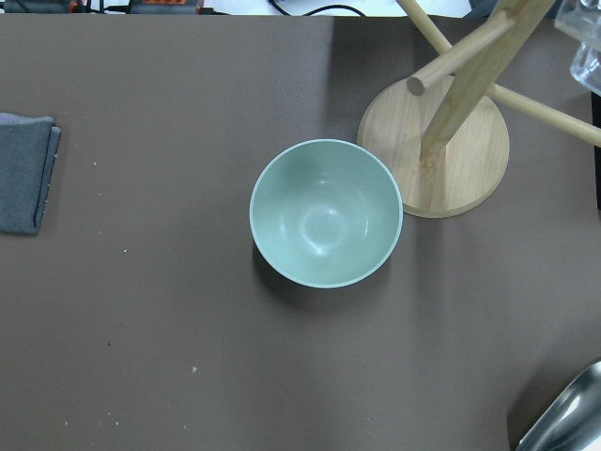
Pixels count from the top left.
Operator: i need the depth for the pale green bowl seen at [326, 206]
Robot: Around 43.5 cm.
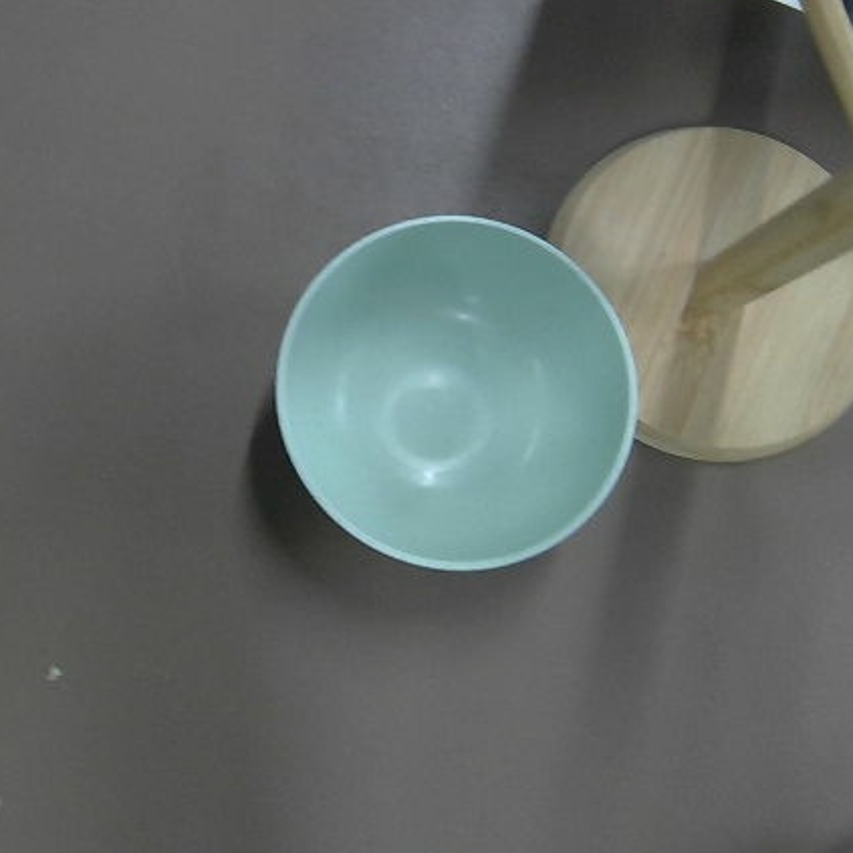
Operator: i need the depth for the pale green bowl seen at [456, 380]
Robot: Around 39.9 cm.
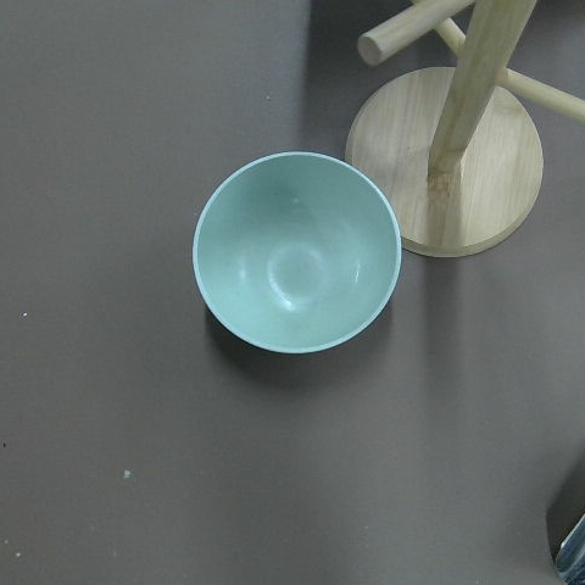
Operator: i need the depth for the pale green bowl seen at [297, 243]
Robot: Around 41.8 cm.
